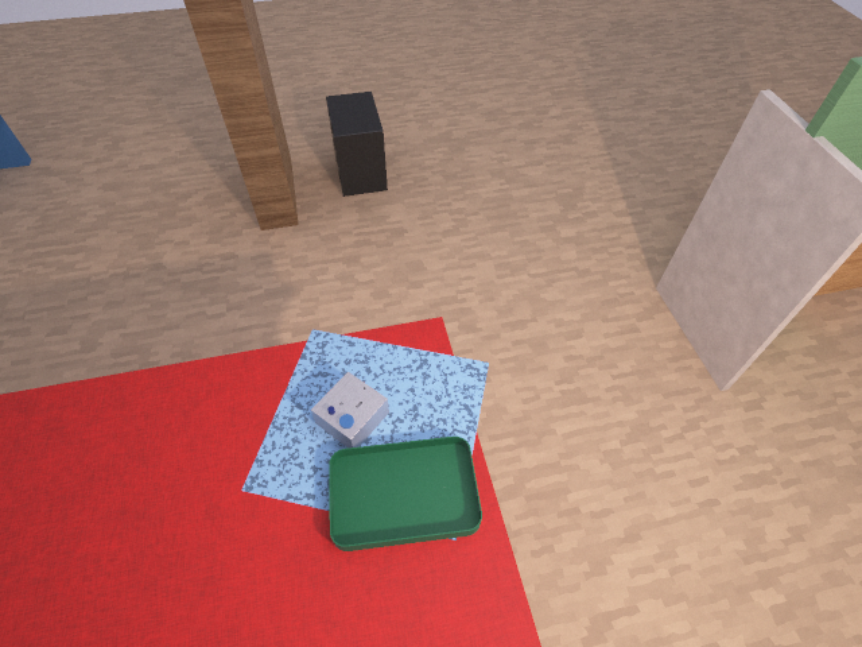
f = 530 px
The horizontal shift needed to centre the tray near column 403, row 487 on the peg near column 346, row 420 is 7 in.
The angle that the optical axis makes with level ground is 53°.
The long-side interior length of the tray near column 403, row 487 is 11 in.
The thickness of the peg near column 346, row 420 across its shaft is 1 in.
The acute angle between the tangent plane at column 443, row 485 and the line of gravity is 90°.
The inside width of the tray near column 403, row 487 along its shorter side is 7 in.
